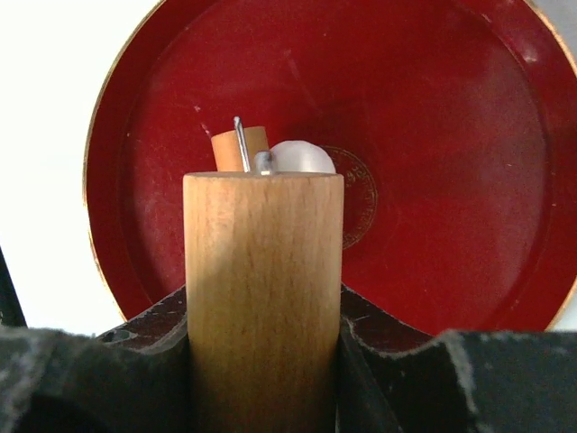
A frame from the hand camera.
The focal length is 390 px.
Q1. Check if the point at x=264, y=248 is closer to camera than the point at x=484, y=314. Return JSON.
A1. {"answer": true}

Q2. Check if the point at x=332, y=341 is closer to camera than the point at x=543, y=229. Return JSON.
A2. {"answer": true}

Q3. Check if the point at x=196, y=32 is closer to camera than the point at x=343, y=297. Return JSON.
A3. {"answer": false}

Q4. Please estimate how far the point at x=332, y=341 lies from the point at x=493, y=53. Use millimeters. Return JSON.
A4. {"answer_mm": 224}

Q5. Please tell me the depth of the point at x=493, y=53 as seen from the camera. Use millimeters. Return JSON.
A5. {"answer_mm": 234}

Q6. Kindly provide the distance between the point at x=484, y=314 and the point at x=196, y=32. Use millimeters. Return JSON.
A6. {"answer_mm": 260}

